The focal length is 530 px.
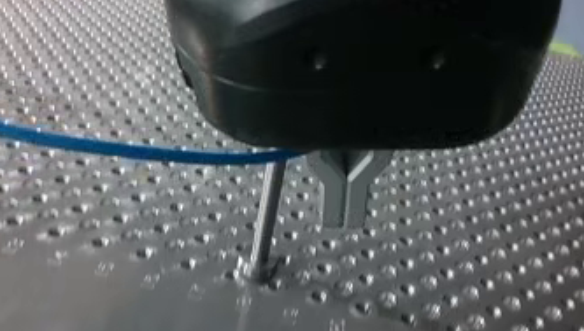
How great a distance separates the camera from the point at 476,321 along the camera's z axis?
0.788ft

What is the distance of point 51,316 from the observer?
201 mm

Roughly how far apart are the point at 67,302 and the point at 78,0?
1.410ft

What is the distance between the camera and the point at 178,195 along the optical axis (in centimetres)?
28.4

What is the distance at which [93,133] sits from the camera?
0.33 meters

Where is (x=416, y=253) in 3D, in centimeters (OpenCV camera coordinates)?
(6.5, 4.6, 27.8)

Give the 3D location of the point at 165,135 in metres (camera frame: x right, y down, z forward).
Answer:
(-0.080, -0.019, 0.339)

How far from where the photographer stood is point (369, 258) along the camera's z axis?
10.68 inches

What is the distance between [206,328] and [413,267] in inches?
4.43

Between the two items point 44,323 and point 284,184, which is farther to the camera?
point 284,184

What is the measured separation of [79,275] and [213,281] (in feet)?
0.18

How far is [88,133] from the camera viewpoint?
32.3cm

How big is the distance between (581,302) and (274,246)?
15.7cm

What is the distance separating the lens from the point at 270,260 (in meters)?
0.25

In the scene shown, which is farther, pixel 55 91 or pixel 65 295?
pixel 55 91

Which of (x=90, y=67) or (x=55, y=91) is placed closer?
(x=55, y=91)

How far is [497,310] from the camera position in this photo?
9.82 inches

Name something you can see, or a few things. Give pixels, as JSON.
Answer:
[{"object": "blue cable", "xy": [102, 146]}]
